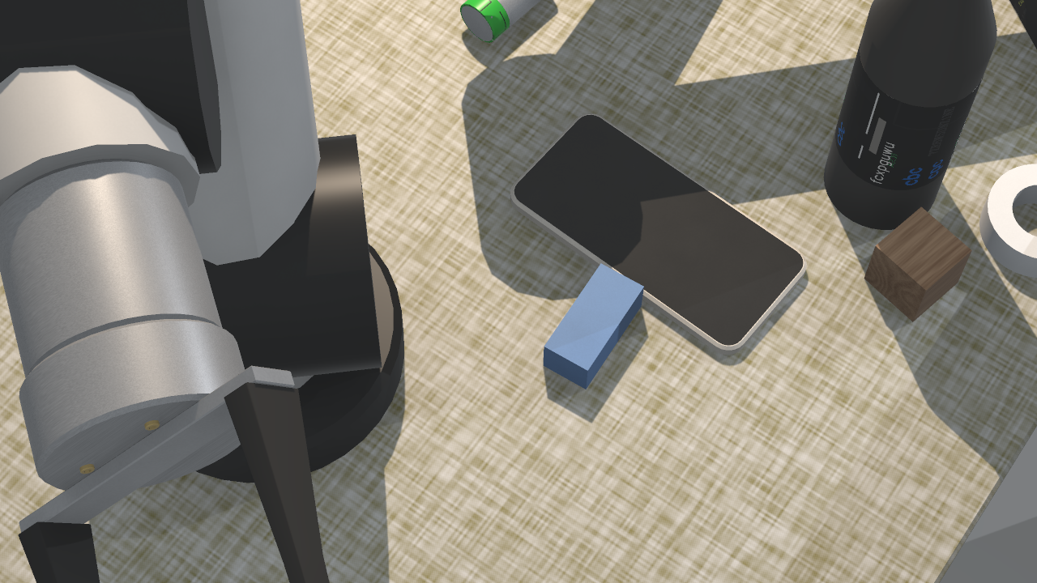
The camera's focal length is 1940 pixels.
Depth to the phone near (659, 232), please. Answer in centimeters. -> Estimated at 100cm.
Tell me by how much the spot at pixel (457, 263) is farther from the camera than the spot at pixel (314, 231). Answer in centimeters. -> It's 16cm farther away.
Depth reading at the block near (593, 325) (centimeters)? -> About 96cm from the camera.
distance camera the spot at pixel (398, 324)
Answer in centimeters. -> The spot at pixel (398, 324) sits about 94cm away.
